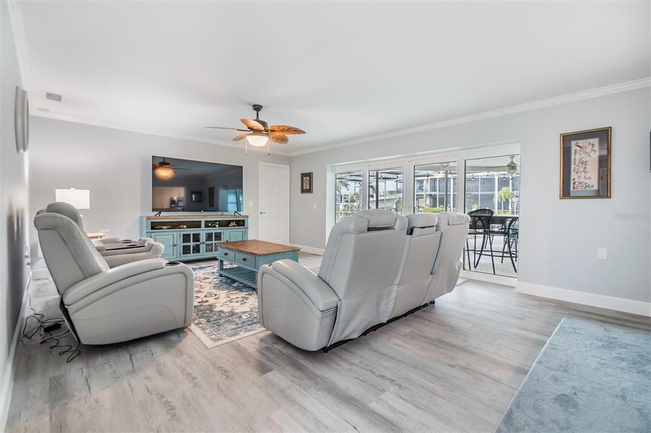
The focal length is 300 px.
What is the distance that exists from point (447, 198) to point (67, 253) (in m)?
4.63

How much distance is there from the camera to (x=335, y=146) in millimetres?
6281

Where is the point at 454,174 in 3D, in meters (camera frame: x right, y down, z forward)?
(2.01, -0.65, 4.73)

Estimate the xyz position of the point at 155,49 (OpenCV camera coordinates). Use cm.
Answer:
(-141, -139, 253)

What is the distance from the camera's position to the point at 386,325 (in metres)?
2.71

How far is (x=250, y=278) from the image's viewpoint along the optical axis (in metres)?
3.85

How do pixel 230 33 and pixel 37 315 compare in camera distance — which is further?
pixel 37 315

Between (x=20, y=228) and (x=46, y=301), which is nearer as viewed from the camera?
(x=20, y=228)

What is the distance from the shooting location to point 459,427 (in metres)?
1.46

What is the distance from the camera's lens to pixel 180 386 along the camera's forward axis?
1.76 meters

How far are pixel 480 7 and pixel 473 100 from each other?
186 cm

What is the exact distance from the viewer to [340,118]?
4461 mm

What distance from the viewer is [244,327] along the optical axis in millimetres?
2600

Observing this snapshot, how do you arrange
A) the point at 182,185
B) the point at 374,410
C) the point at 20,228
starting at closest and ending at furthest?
the point at 374,410 → the point at 20,228 → the point at 182,185

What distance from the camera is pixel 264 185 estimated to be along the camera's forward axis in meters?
6.93

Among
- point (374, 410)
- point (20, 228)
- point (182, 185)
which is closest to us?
point (374, 410)

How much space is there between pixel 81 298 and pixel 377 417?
6.47 ft

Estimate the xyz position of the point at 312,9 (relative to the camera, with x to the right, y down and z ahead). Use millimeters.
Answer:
(-86, -1372, 2021)

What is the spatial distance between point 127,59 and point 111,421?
278 cm

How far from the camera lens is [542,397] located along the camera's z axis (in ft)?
5.42

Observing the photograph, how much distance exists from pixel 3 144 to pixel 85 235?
0.74 meters

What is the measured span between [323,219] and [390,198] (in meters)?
1.58
